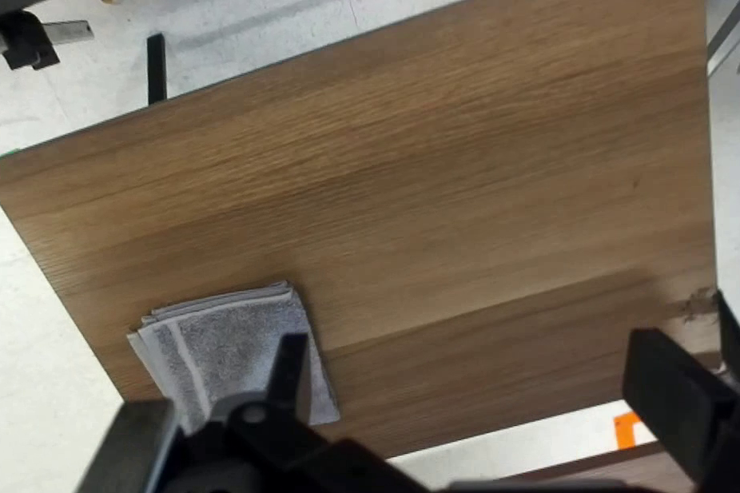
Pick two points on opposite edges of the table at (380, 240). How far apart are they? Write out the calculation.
Real span ≈ 61.6 cm
Edge pixels: (73, 318), (709, 157)
Span in the image = √((709 − 73)² + (318 − 157)²) = 656 px
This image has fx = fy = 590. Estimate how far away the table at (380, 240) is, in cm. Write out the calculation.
Depth = focal length × real span / span in the image = 590 × 61.6 / 656 = 55.4 cm
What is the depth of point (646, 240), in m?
0.553
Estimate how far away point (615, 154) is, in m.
0.515
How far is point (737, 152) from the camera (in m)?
1.210
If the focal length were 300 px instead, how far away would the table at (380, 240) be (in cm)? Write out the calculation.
Depth = focal length × real span / span in the image = 300 × 61.6 / 656 = 28.2 cm
